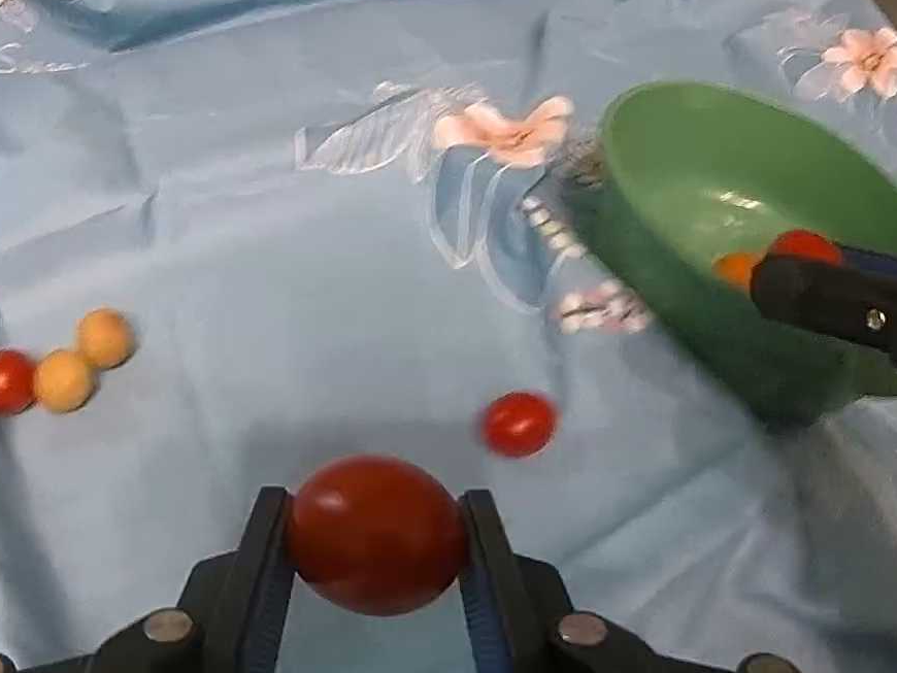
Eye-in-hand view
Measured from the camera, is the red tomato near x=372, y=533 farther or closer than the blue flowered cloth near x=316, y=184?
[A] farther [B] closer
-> B
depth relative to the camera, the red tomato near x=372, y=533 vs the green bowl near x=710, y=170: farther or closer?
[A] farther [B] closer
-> B
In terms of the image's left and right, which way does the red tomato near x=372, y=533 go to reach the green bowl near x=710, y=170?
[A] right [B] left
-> A
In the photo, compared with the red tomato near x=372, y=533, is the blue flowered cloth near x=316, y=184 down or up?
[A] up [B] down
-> A
